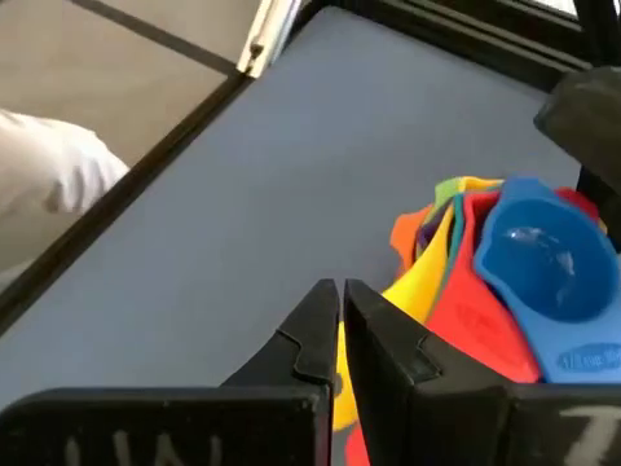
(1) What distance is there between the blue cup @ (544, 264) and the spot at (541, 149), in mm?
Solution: About 139 mm.
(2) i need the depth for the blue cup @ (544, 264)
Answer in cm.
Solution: I'd estimate 16.2 cm.
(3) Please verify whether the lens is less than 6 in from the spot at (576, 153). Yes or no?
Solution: yes
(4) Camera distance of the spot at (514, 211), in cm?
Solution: About 16.2 cm from the camera.
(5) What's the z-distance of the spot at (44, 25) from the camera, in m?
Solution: Its depth is about 1.597 m.
